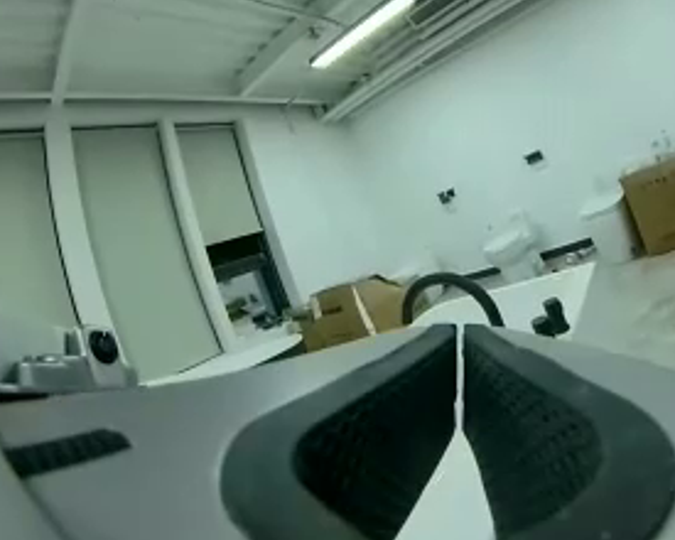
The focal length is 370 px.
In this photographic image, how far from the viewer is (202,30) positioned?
2.66 m

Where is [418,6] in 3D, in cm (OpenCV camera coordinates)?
(61.3, -232.4, 270.8)

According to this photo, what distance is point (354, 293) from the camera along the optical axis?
9.626 ft

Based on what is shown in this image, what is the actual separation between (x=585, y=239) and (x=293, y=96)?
11.809 ft

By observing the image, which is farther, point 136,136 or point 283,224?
point 283,224

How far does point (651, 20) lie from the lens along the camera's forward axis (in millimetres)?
1934

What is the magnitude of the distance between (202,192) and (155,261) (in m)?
0.81

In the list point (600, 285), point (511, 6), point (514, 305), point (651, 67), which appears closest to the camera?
point (600, 285)

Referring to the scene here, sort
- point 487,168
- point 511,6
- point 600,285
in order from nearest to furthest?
point 600,285
point 511,6
point 487,168

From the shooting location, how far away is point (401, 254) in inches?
191.62

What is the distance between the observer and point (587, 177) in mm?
2924

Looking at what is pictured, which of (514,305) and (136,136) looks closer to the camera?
(514,305)

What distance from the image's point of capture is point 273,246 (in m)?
4.08

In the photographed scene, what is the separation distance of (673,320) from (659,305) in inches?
8.72

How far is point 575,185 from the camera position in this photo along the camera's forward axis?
303.9 cm

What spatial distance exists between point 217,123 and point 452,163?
2.63 m

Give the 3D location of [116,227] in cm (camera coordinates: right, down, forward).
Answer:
(-187.9, -25.6, 318.6)

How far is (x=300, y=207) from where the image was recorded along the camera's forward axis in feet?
13.91

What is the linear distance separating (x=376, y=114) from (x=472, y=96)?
1383 millimetres

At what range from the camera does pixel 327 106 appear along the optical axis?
4676 millimetres

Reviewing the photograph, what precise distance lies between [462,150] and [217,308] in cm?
290.2

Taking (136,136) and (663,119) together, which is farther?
(136,136)

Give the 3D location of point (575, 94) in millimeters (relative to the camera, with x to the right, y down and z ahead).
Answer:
(2195, -1552, 2705)
